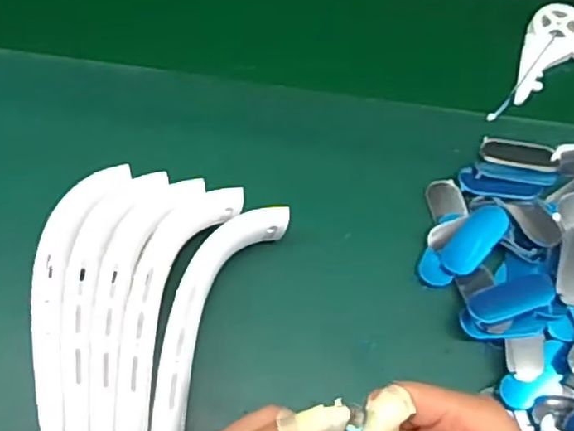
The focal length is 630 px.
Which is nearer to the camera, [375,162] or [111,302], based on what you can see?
[111,302]

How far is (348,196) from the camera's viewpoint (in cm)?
48.0

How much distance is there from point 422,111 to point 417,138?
0.023 metres

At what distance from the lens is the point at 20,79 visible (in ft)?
1.601

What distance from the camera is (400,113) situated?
1.669 feet

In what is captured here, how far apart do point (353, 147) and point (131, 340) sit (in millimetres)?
224

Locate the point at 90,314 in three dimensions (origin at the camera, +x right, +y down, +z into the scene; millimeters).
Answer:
(-127, 64, 384)

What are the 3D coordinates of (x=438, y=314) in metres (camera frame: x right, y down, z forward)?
(0.105, 0.073, 0.456)

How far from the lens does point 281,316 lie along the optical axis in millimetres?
450

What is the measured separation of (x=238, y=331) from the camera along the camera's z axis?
0.439 metres

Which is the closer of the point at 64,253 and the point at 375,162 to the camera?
the point at 64,253

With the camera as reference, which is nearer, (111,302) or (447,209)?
(111,302)

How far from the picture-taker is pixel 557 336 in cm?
44.5

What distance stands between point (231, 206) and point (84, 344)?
139 mm

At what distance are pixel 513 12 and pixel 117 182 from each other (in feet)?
1.181

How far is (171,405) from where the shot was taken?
0.364 m

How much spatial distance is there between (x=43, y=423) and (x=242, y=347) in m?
0.147

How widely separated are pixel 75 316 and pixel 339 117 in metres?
0.250

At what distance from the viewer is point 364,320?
0.454 metres

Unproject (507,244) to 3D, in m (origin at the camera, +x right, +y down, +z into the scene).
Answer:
(0.155, 0.025, 0.474)

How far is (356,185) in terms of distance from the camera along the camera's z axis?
483 millimetres
